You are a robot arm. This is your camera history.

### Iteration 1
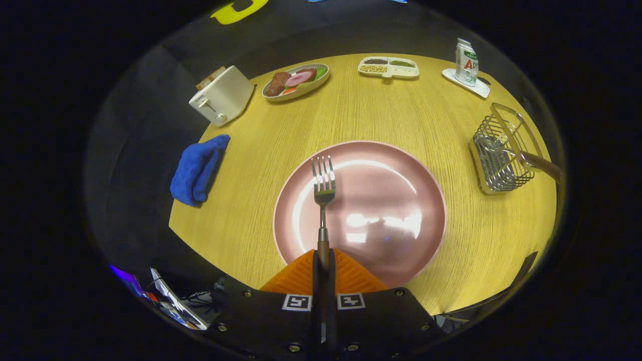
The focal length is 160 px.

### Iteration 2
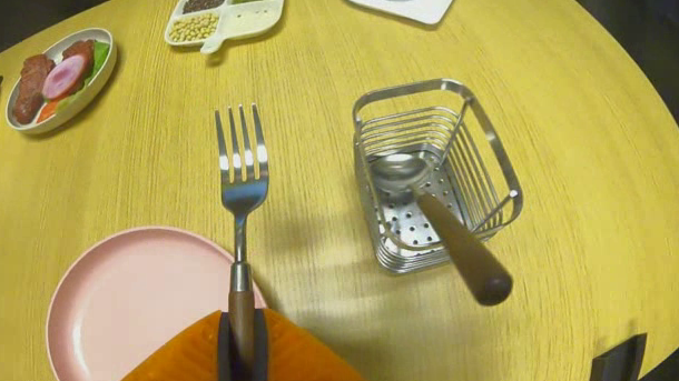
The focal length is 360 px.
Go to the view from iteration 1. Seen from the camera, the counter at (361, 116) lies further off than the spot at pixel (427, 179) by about ten centimetres.
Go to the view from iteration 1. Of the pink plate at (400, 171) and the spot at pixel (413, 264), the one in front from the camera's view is the spot at pixel (413, 264).
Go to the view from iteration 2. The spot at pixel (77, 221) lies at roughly twenty-nine centimetres from the camera.
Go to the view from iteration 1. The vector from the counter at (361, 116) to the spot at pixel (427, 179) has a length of seventeen centimetres.
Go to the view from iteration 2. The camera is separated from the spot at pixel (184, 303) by twenty-four centimetres.
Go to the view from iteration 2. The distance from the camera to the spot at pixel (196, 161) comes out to thirty-one centimetres.
